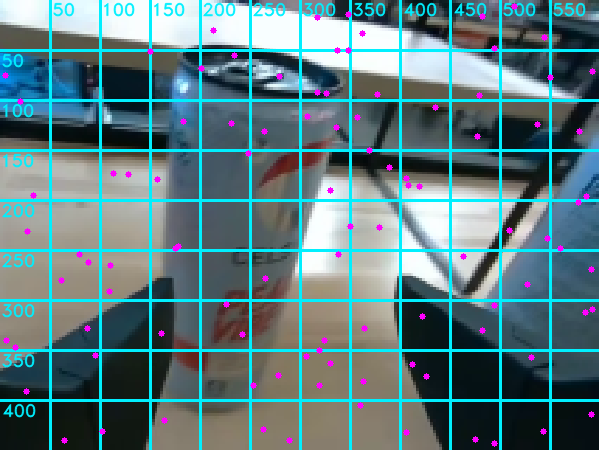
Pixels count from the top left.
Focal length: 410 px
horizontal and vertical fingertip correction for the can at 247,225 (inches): 0.4 to the left / 0.4 up
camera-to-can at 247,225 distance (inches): 5.2
